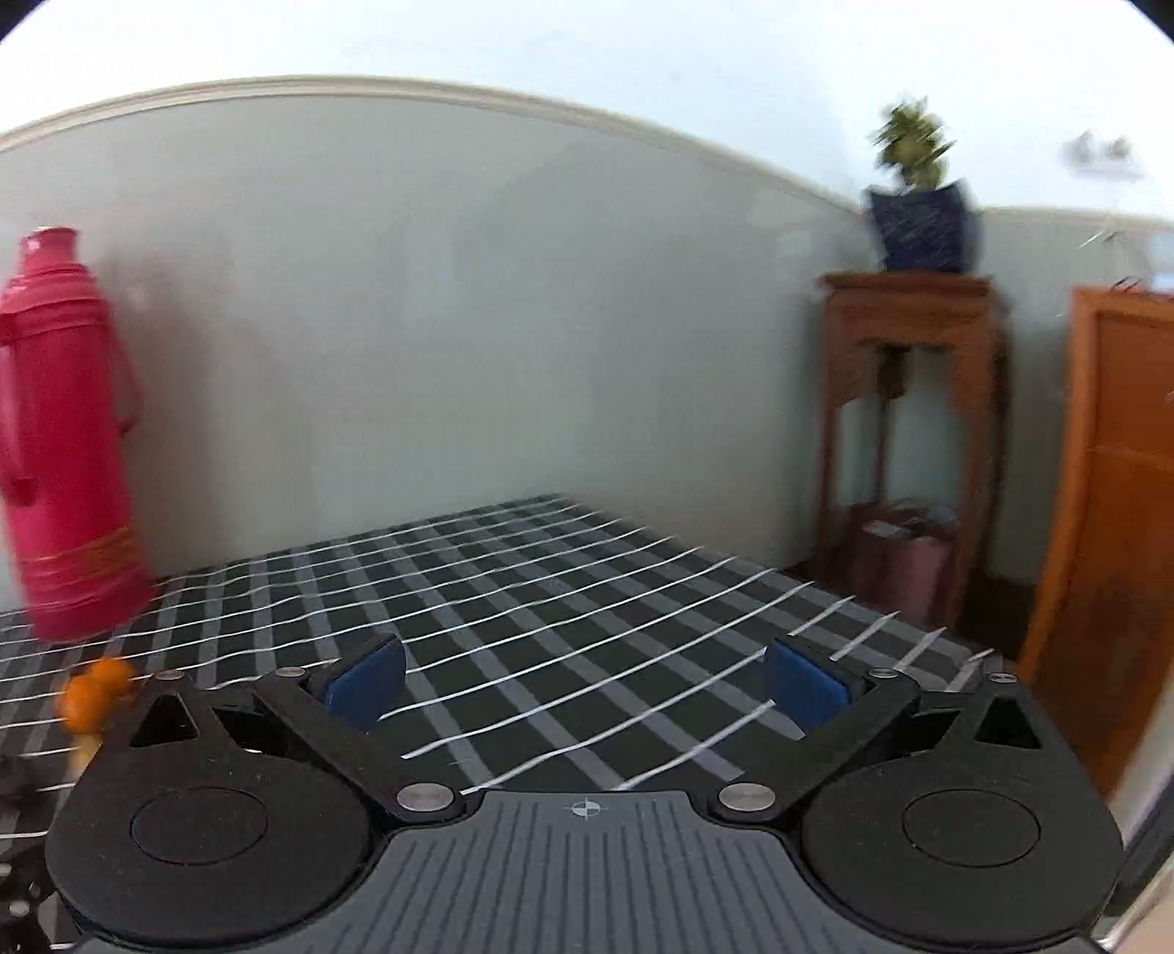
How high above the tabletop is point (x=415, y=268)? 0.292 metres
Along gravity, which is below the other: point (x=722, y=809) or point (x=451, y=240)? point (x=722, y=809)
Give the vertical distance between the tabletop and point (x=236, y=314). 0.257 metres
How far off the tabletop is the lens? 0.182 metres
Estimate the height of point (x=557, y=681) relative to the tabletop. 0.000 metres
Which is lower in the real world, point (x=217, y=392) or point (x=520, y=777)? point (x=520, y=777)
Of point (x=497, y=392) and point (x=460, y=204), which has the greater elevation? point (x=460, y=204)
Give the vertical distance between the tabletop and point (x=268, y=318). 0.247 metres
